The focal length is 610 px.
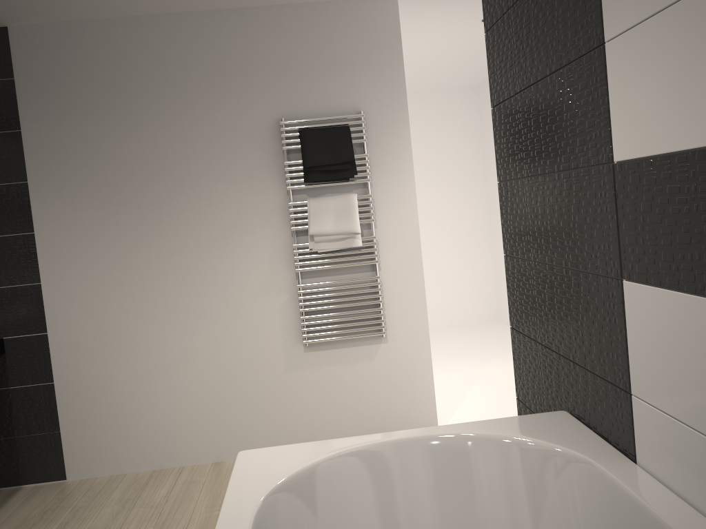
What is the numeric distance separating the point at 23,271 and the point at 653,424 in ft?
10.5

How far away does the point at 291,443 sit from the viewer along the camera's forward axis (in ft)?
11.5

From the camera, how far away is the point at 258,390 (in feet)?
11.4

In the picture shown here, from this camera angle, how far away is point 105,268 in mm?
3391

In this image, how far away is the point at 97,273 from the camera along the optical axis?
339 centimetres

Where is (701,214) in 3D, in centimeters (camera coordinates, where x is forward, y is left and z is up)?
(114, -65, 6)

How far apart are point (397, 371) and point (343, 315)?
1.53 feet

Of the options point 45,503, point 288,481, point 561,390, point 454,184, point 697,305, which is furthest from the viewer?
point 454,184

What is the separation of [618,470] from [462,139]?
5.36m

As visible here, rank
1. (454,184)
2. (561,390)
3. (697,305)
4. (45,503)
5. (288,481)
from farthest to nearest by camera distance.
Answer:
1. (454,184)
2. (45,503)
3. (561,390)
4. (288,481)
5. (697,305)

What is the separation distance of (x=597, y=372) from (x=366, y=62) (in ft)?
7.64

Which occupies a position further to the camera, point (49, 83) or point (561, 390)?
point (49, 83)

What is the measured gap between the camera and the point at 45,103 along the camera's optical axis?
3325 millimetres

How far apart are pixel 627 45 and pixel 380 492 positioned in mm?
1310

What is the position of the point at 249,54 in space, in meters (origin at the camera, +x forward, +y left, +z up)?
(3.39, 0.58, 1.06)

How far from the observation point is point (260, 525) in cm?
143

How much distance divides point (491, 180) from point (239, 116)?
3.60 m

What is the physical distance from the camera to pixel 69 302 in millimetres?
3387

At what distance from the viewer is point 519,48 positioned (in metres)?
1.97

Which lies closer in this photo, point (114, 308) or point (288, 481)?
point (288, 481)

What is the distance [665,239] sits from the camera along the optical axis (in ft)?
4.16

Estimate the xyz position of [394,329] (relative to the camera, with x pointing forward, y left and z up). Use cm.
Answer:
(353, -24, -49)

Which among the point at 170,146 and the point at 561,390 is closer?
the point at 561,390
